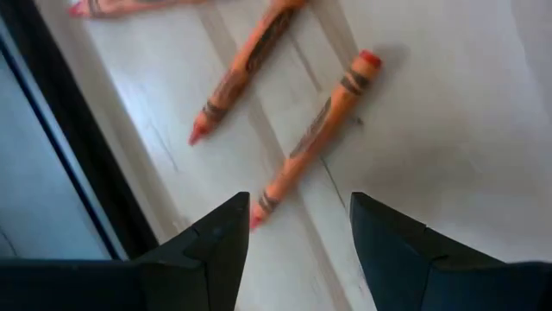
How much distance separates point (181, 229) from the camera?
14.7 cm

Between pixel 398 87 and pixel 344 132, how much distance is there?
2.4 cm

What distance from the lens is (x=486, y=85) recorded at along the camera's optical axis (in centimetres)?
8.6

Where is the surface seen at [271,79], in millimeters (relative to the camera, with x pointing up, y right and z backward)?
(30, -3, -109)

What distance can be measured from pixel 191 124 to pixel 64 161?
0.079 metres

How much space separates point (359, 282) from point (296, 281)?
2.9 centimetres

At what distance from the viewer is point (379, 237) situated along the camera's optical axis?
0.080m

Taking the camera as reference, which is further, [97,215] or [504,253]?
[97,215]

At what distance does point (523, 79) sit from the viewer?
0.082 meters

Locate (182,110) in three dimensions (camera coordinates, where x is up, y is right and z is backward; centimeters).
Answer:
(2.2, -4.3, -12.7)

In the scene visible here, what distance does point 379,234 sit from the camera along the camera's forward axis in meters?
0.080

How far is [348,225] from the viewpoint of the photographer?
11.4cm

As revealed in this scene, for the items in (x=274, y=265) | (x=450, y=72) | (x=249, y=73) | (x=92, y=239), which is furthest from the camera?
(x=92, y=239)

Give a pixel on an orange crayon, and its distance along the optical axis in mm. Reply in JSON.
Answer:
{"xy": [313, 138], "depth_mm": 104}

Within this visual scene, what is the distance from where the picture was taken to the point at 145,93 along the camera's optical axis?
0.132 metres

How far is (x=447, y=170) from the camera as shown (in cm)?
9.6

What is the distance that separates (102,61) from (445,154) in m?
0.156

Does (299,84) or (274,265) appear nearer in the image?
(299,84)
